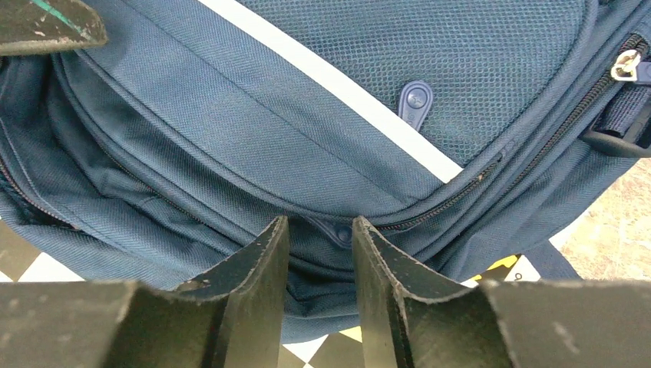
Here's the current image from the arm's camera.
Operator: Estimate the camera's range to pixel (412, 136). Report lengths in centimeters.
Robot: 12.9
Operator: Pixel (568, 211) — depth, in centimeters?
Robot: 16.1
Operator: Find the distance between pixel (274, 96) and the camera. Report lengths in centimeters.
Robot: 13.3
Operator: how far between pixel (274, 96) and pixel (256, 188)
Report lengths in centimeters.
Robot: 3.8
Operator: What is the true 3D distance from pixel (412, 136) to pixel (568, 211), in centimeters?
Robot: 9.6
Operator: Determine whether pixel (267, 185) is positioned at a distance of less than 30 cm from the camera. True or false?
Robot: true
